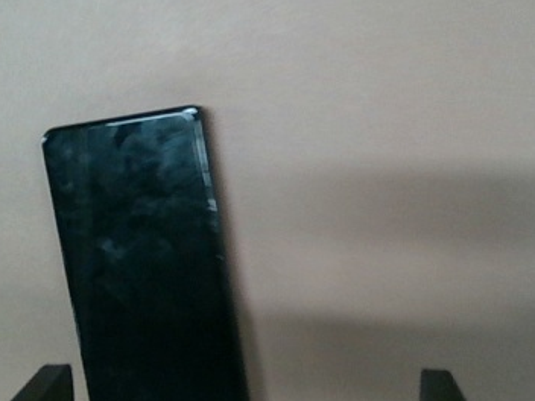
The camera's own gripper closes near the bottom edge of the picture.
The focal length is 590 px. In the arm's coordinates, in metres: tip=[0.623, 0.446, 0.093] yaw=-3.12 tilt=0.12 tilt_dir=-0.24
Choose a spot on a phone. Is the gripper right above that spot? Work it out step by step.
Phone: at (151, 289)
Where the gripper would land: (291, 285)
Error right in the picture ≈ -0.061 m
Error up in the picture ≈ 0.001 m
Picture right, in the arm's axes = (cos(yaw), sin(yaw)) = (cos(-3.12), sin(-3.12)) = (-1.000, -0.022)
Picture up, in the arm's axes = (-sin(yaw), cos(yaw)) = (0.022, -1.000)
Move = error right × picture right + error up × picture up = -0.061 × (-1.000, -0.022) + 0.001 × (0.022, -1.000) = (0.061, 0.000) m
Goal = tip + move = (0.623, 0.446) + (0.061, 0.000) = (0.684, 0.446) m
Length of the move = √(0.061² + 0.000²) = 0.061 m
Lined up (within 0.02 m)? 0.061 ≥ 0.02, so no
